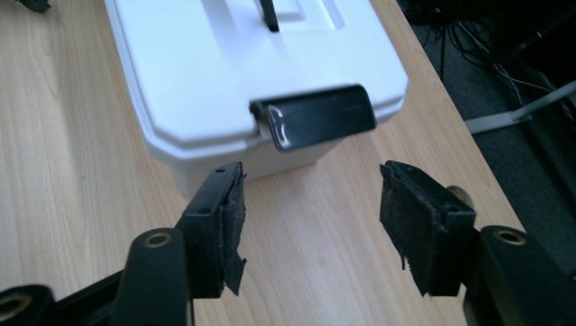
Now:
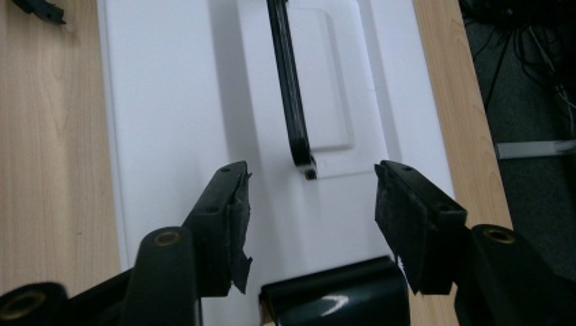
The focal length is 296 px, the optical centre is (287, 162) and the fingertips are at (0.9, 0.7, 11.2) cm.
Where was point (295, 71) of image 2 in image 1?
out of view
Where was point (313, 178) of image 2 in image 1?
[276, 31]
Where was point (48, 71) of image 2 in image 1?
[38, 49]
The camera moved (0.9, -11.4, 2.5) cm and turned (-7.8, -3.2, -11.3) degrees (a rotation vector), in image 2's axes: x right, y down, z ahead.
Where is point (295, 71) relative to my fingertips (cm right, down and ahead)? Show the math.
In image 1: out of view, so can't triangulate
Depth by eye ≈ 15.1 cm
Right of the camera = (x - centre x) * depth / focal length = (295 - 287) * 15.1 / 296 = 0.4 cm
Down from the camera = (y - centre y) * depth / focal length = (71 - 162) * 15.1 / 296 = -4.6 cm
From the fingertips = (right, down, depth) - fingertips = (0.4, -4.6, 15.1) - (0.9, 0.7, 11.2) = (-0.5, -5.3, 3.9) cm
Would the fingertips close on that exact spot? no
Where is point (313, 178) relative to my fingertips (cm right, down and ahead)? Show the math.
In image 1: (276, 31)
Lens distortion: small
Without the rotation = (276, 31) rotated by (7.8, 3.2, 11.3) degrees = (324, -19)
Disparity in y = -19 - 178 = -197 px
Pixels from centre = -19 - 162 = -181 px
Depth = (focal length * move down - pixels from centre * move ahead) / disparity = (296 * (-11.4) - (-181) * 2.5) / (-197) = (-3374.4 - (-452.5)) / (-197) = -2921.9 / (-197) = 14.8 cm
Right of the camera = (x - centre x) * depth / focal length = (313 - 287) * 14.8 / 296 = 1.3 cm
Down from the camera = (y - centre y) * depth / focal length = (178 - 162) * 14.8 / 296 = 0.8 cm
From the fingertips = (right, down, depth) - fingertips = (1.3, 0.8, 14.8) - (0.9, 0.7, 11.2) = (0.4, 0.1, 3.6) cm
Would the fingertips close on that exact spot? no
